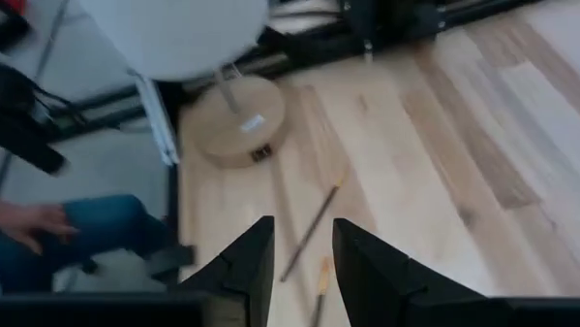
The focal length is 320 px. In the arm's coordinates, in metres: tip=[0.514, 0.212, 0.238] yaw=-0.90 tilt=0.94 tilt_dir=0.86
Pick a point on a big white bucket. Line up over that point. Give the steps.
Big white bucket: at (172, 28)
Where the gripper would land: (346, 321)
Offset right in the picture ≈ -0.105 m
Offset up in the picture ≈ 0.196 m
Picture right, in the arm's axes = (cos(yaw), sin(yaw)) = (cos(-0.90), sin(-0.90)) = (0.622, -0.783)
Picture up, in the arm's axes = (-sin(yaw), cos(yaw)) = (0.783, 0.622)
Move = offset right * picture right + offset up * picture up = -0.105 * (0.622, -0.783) + 0.196 * (0.783, 0.622) = (0.088, 0.204) m
Goal = tip + move = (0.514, 0.212) + (0.088, 0.204) = (0.602, 0.416) m
Distance to move = sqrt(0.088^2 + 0.204^2) = 0.222 m
Already lined up (within 0.02 m)? 0.222 >= 0.02, so no
